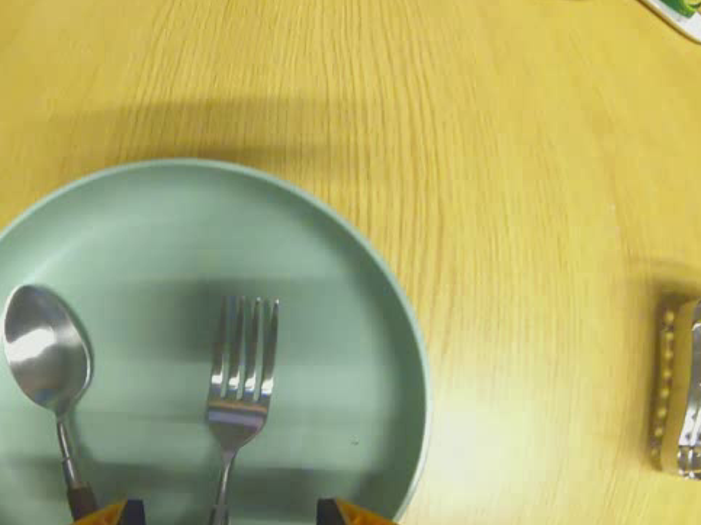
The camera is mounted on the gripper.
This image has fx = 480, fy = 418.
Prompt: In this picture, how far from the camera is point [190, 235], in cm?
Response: 19.6 centimetres

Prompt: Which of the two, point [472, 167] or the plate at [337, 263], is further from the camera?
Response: Point [472, 167]

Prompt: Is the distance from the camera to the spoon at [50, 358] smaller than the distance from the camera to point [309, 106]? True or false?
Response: True

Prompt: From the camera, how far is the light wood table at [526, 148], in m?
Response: 0.243 metres

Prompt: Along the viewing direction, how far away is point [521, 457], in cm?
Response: 18.9 centimetres

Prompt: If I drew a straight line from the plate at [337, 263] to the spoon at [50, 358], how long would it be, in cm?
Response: 13.0 centimetres

